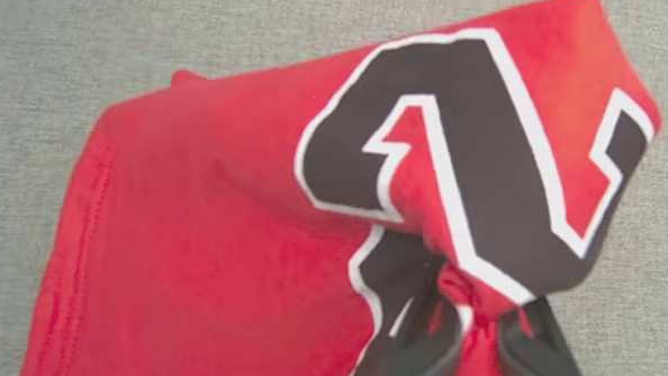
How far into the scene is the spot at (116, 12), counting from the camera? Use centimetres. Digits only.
29.5
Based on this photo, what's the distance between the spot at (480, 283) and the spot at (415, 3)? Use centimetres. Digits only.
23.8
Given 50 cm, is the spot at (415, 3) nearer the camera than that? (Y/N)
Y.
